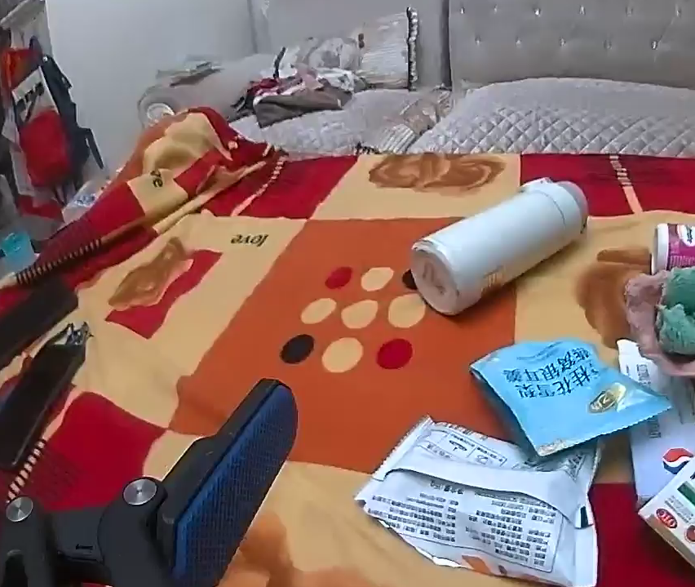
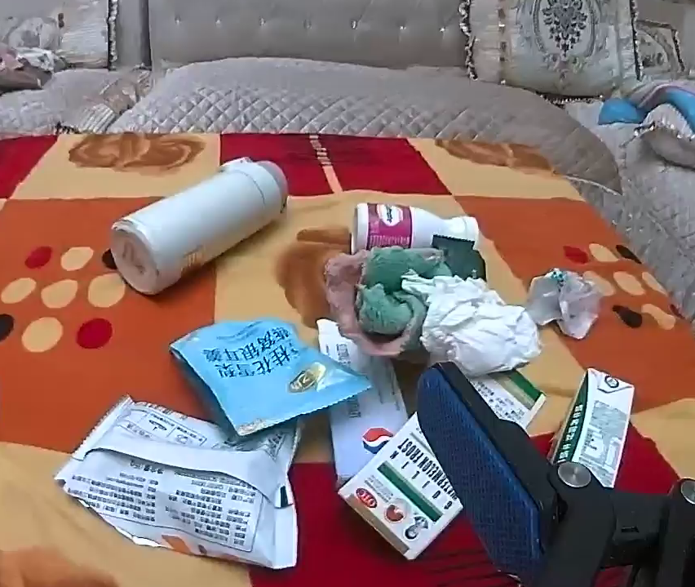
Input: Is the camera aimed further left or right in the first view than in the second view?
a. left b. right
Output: a.
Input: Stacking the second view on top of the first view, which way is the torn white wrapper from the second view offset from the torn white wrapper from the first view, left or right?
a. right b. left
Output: b.
